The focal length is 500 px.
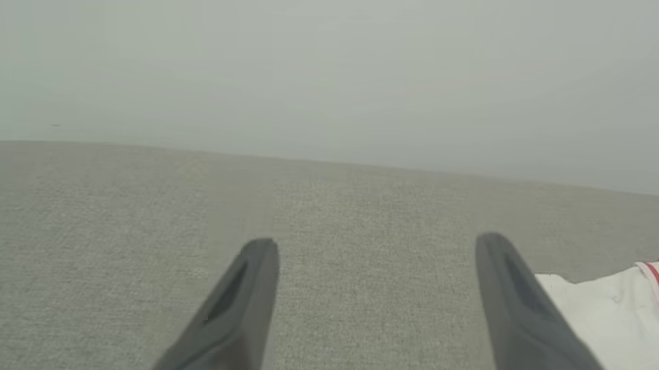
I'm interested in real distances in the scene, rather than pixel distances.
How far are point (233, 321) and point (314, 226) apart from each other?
0.291 metres

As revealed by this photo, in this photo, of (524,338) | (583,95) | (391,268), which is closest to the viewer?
(524,338)

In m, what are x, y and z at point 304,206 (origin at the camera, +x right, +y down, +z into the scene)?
(-0.019, 0.017, 0.401)

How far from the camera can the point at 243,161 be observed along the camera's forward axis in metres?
0.485

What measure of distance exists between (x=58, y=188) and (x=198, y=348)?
15.27 inches

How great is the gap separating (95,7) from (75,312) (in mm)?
441

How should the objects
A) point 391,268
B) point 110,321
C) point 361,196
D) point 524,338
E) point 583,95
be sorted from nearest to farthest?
1. point 524,338
2. point 110,321
3. point 391,268
4. point 361,196
5. point 583,95

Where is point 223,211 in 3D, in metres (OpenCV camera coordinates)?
(-0.077, 0.020, 0.386)

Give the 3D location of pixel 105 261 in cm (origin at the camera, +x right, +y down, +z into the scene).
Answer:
(-13.8, 4.8, 32.8)

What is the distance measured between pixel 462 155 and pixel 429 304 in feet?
1.301

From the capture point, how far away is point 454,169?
670 mm

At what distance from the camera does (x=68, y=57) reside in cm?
64.3

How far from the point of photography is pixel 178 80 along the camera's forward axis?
2.111 ft

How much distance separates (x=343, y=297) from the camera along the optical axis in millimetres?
302

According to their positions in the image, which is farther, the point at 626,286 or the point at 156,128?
the point at 156,128

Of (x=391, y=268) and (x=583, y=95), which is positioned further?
(x=583, y=95)

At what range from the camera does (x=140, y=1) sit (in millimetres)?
606

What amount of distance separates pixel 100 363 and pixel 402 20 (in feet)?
1.571

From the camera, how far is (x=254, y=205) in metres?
0.398

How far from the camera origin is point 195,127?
67.1 cm

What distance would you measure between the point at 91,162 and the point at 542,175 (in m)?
0.539

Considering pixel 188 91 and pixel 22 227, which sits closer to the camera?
pixel 22 227

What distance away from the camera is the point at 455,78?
2.021 ft
